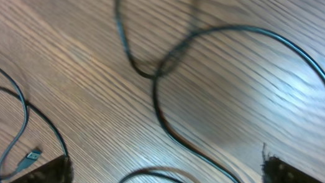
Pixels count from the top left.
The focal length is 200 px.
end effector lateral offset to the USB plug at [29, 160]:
7.8 in left
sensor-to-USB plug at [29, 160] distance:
11.1 in
